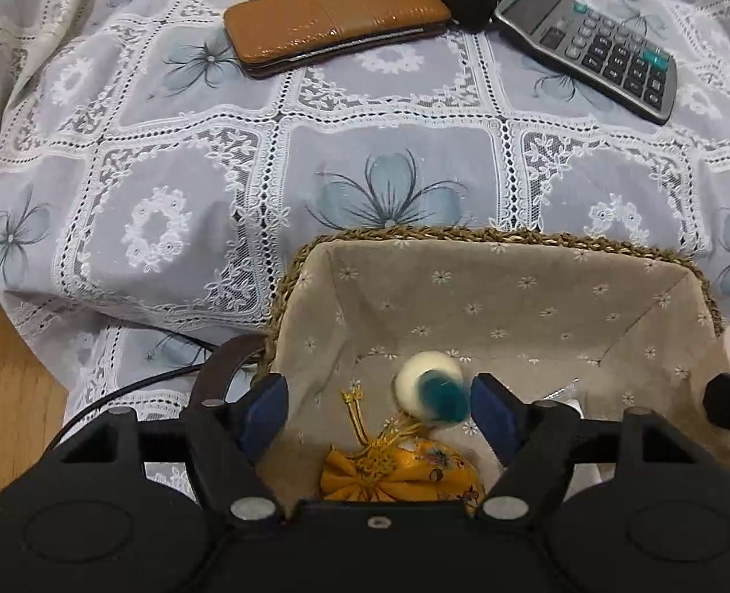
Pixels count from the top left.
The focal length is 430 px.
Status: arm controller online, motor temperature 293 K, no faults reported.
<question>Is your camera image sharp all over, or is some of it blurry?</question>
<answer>The image is a little soft, with some blur around the white and teal object, but most things are clear enough to make out.</answer>
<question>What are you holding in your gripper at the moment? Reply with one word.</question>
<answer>Nothing</answer>
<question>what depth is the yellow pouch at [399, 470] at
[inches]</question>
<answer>Around 7.4 inches.</answer>
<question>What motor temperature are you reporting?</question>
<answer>My motor temperature is reported as 293 K.</answer>
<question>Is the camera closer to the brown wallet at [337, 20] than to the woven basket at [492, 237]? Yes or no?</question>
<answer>No</answer>
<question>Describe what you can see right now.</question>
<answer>I see a fabric-lined basket holding a yellow drawstring pouch and a round white and teal object, with a brown wallet and a calculator beyond it on a lacy floral tablecloth.</answer>
